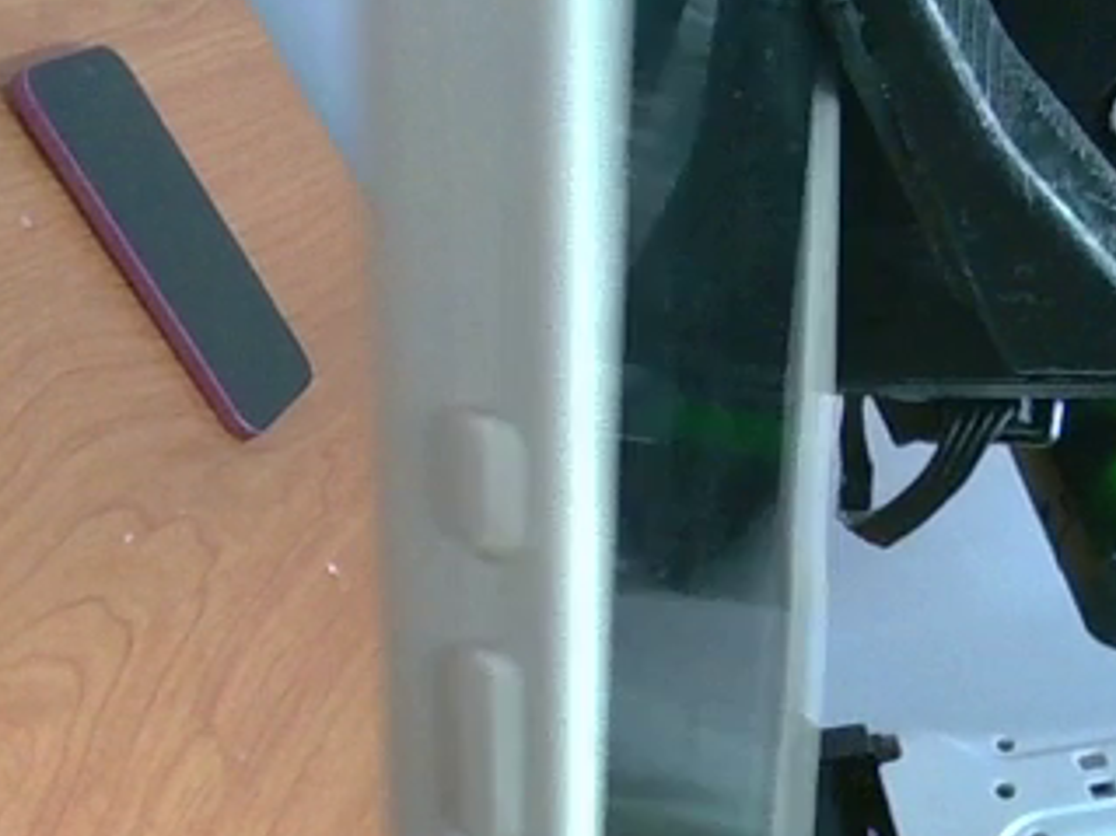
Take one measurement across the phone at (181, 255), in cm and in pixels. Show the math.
Real size ≈ 14.8 cm
Endpoints: (51, 57), (284, 411)
Size in pixels = √((284 - 51)² + (411 - 57)²) = 424 px
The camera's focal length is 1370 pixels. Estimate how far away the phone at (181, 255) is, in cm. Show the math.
Depth = focal length × real size / size in pixels = 1370 × 14.8 / 424 = 47.8 cm
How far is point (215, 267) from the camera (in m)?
0.52
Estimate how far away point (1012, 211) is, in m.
0.13
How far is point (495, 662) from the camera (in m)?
0.07
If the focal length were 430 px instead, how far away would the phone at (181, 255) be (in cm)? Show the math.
Depth = focal length × real size / size in pixels = 430 × 14.8 / 424 = 15.0 cm
